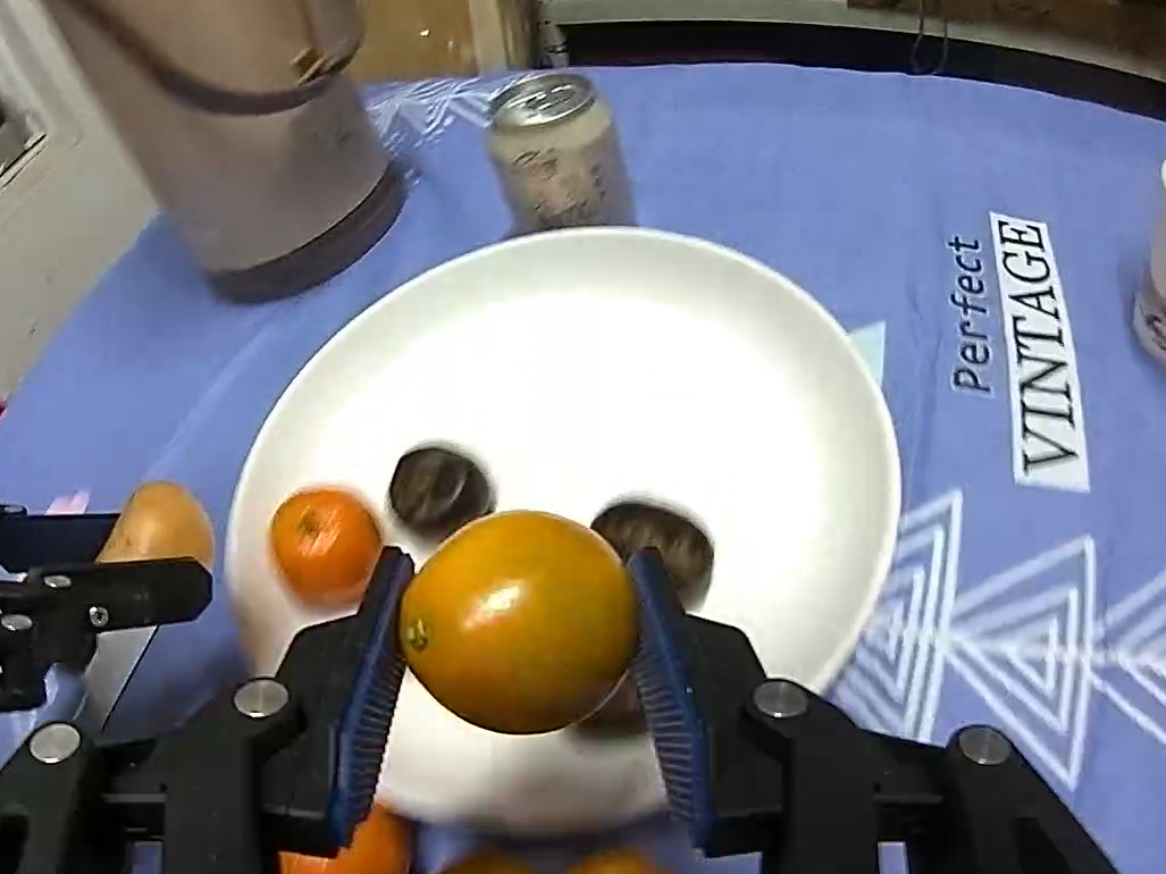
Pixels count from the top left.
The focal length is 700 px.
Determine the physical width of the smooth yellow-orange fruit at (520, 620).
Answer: 3.5 cm wide.
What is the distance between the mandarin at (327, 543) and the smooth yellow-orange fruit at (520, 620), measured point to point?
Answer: Approximately 16.5 cm.
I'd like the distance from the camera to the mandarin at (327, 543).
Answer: Approximately 24.4 cm.
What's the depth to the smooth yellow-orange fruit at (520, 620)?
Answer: The depth is 9.6 cm.
